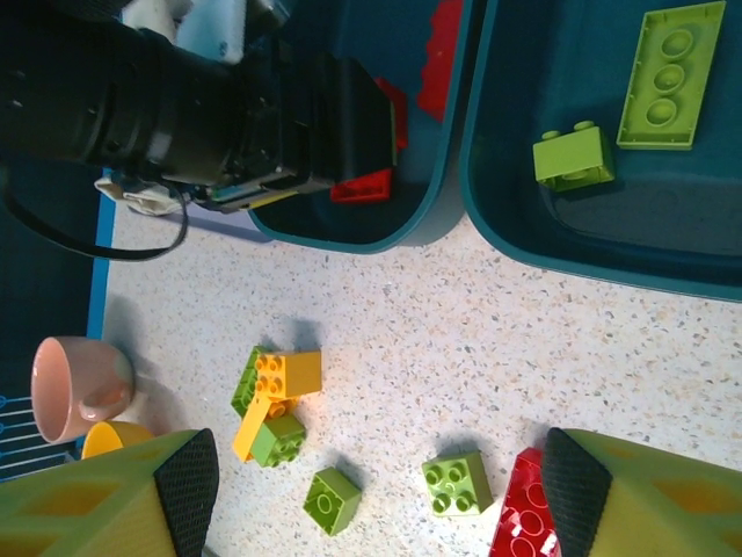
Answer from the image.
1. Quick one: the pink cup at (84, 376) or the small green brick at (457, 482), which is farther out from the camera?
(A) the small green brick
(B) the pink cup
(B)
2. Ignore everything else; how wide is the small green brick at (457, 482)?
(A) 121mm
(B) 66mm
(C) 222mm
(D) 36mm
(D)
